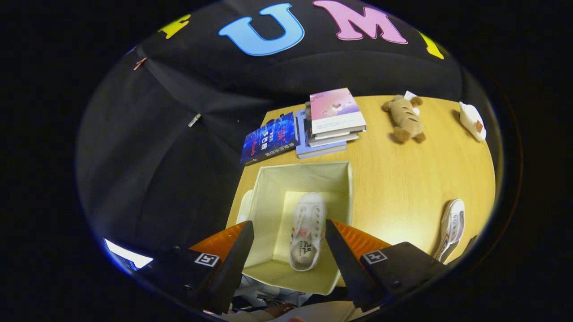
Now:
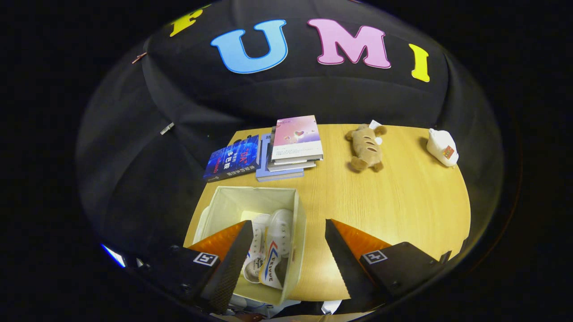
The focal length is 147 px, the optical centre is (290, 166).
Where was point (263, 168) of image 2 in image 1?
[304, 144]
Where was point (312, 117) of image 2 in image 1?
[346, 89]
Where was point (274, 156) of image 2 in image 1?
[314, 131]
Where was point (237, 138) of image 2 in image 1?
[270, 118]
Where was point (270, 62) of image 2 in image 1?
[289, 42]
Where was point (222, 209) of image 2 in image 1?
[266, 192]
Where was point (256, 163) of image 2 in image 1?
[296, 140]
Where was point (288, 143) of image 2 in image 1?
[326, 116]
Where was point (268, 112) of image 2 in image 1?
[298, 90]
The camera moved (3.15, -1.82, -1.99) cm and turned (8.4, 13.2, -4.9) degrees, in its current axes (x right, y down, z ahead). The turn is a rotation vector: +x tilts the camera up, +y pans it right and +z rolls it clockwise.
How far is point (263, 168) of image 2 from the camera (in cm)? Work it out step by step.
Same point in image 1: (304, 144)
Lens distortion: small
Without the rotation = (304, 144) rotated by (-8.4, -13.2, 4.9) degrees = (271, 166)
Disparity in x = 271 − 263 = 8 px, too small to triangulate
Depth ≈ 49.5 cm
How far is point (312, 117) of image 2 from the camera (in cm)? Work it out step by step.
Same point in image 1: (346, 89)
Lens distortion: too large to triangulate
Depth ≈ 57.3 cm
